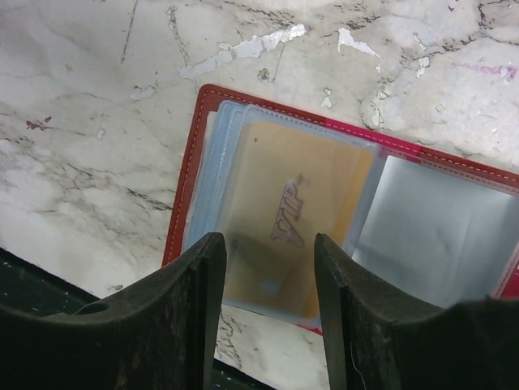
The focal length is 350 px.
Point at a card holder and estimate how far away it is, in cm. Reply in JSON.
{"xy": [292, 175], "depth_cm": 15.5}
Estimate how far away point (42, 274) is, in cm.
19.5
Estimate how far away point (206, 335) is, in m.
0.116
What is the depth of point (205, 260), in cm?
11.4
